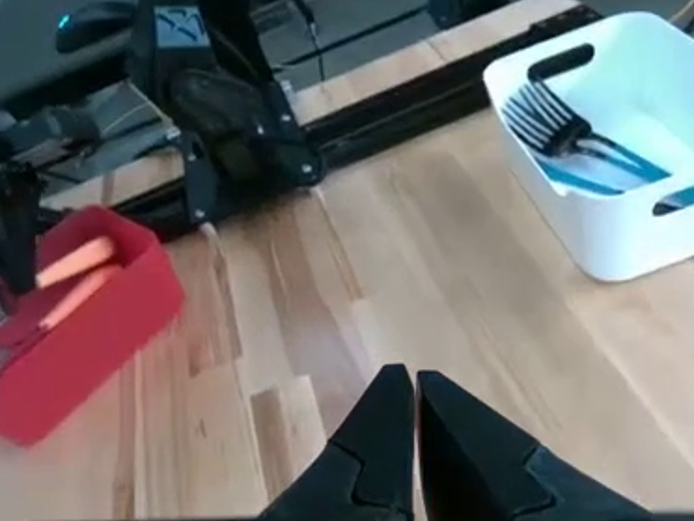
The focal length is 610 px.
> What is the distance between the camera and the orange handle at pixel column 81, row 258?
That's 51.6 cm.
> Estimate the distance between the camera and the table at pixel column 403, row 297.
The camera is 44.4 cm from the table at pixel column 403, row 297.
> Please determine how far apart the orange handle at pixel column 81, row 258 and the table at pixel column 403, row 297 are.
Just about 27.7 cm.
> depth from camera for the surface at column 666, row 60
I'd say 43.6 cm.
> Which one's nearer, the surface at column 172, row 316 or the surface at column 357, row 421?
Pretty sure it's the surface at column 357, row 421.
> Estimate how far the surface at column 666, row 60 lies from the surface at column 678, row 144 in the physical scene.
They're about 6.3 cm apart.
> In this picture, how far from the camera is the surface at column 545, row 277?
The surface at column 545, row 277 sits about 41.8 cm away.
